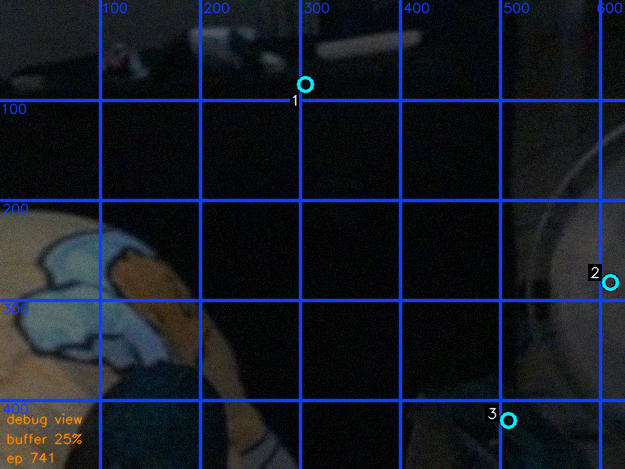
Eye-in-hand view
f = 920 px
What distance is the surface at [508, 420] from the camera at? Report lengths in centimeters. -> Approx. 9 cm
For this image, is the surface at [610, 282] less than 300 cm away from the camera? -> Yes
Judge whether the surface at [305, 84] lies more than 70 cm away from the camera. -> Yes
